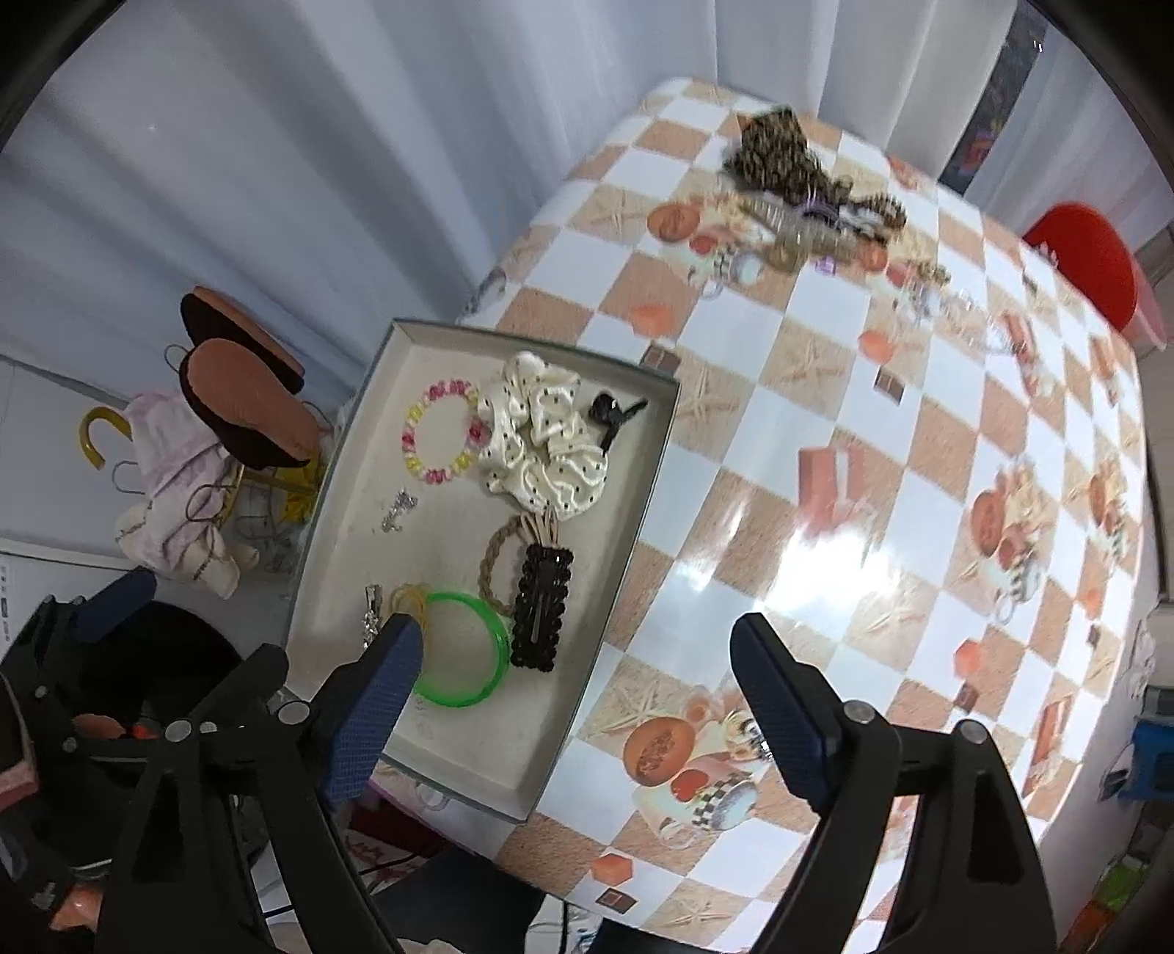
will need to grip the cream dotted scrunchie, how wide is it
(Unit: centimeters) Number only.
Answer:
6.8
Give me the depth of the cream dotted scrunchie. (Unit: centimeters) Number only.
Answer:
25.9
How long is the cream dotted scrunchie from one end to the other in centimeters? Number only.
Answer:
10.4
